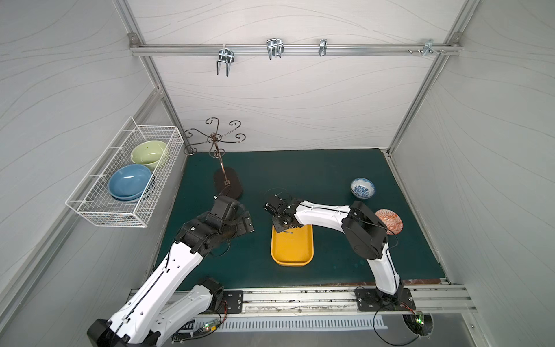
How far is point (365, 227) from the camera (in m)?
0.562
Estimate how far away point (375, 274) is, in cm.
61.7
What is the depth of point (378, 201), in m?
1.029
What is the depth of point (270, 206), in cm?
75.1
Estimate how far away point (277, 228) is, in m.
0.847
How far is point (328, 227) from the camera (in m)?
0.613
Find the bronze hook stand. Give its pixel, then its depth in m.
(228, 183), 1.072 m
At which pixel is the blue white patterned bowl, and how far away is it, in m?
(363, 188), 1.059 m
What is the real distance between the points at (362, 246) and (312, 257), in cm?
32.3
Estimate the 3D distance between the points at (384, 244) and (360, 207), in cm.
12.6
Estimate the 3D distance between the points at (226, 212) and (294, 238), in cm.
44.3
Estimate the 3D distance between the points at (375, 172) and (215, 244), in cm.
93.5
